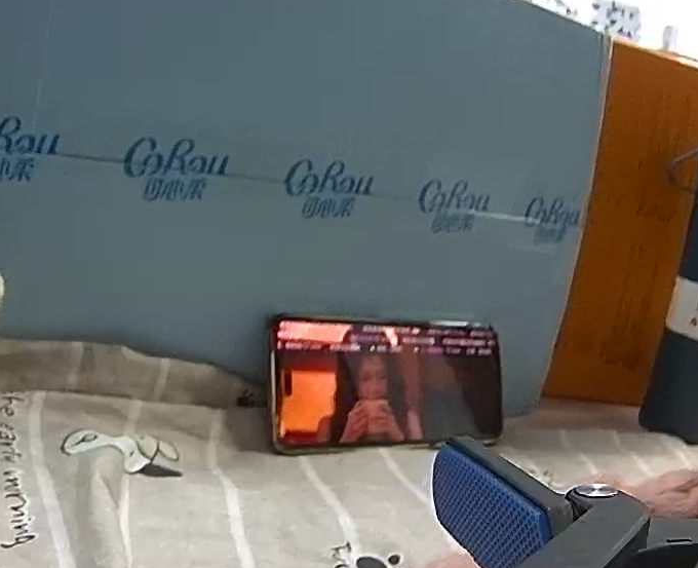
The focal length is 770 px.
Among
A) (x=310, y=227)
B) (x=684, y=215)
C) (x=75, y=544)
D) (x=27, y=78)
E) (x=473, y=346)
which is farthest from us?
(x=684, y=215)

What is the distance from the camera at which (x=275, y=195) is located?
1.284 ft

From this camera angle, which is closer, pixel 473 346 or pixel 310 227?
pixel 310 227

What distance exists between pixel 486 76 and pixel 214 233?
0.622 ft

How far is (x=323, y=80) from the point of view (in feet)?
1.279

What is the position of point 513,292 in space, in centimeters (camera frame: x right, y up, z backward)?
(10.7, -0.6, -48.9)

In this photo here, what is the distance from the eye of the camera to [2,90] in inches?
12.31

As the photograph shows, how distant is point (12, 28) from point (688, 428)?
515 millimetres

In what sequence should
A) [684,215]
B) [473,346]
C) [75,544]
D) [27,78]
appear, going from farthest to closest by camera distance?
[684,215] > [473,346] > [27,78] > [75,544]

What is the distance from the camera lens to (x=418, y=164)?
1.412ft

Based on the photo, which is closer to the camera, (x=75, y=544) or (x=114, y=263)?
(x=75, y=544)

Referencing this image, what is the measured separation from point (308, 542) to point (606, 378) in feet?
1.226

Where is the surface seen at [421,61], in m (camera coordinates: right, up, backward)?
(0.043, 0.123, -0.417)

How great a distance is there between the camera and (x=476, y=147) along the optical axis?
449 millimetres

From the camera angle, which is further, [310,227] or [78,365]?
[310,227]

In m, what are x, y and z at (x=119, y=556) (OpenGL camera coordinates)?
(-0.075, -0.094, -0.241)

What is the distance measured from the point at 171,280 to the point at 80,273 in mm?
47

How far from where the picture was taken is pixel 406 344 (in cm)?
44.0

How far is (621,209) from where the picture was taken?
1.857 ft

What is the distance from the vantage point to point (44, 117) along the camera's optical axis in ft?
1.067

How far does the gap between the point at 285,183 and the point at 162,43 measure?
0.096 meters

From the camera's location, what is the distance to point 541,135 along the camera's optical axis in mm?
472

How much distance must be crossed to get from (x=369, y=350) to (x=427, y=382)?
4.3 centimetres
